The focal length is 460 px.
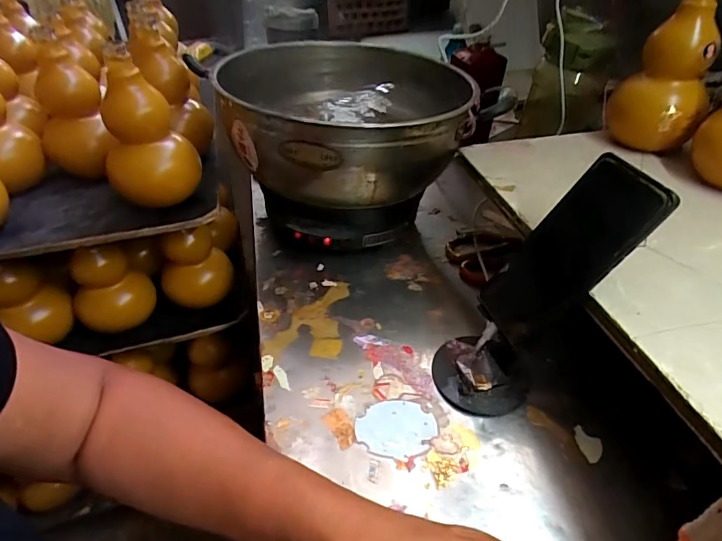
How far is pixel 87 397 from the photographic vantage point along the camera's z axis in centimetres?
30.9

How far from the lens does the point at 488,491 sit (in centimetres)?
37.0

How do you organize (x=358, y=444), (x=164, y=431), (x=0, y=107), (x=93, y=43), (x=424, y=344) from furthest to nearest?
(x=93, y=43)
(x=0, y=107)
(x=424, y=344)
(x=358, y=444)
(x=164, y=431)

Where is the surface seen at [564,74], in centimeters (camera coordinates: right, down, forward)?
(27.1, -26.1, 61.2)

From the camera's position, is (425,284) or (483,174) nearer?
(483,174)

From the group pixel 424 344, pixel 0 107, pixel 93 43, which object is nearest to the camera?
pixel 424 344

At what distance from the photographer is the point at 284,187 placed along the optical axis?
515mm

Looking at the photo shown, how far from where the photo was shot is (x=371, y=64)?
0.625 m

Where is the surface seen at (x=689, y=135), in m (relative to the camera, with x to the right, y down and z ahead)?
(0.362, -0.149, 0.505)

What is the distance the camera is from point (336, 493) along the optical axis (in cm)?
25.7

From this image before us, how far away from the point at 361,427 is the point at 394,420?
3.1cm

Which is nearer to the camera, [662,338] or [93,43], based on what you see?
[662,338]

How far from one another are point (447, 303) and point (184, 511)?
0.334 m

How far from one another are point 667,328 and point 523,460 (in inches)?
6.17

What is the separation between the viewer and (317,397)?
0.427m

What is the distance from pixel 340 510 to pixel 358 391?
0.191 metres

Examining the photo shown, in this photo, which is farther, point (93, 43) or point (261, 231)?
point (93, 43)

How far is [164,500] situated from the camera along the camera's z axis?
0.986ft

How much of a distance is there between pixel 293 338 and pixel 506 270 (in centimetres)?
22.3

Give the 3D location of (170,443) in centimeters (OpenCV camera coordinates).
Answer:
(-11.9, 10.9, 29.2)

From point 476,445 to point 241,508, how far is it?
214 millimetres

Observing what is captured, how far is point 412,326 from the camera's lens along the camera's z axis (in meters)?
0.499

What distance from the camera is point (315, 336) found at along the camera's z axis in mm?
483
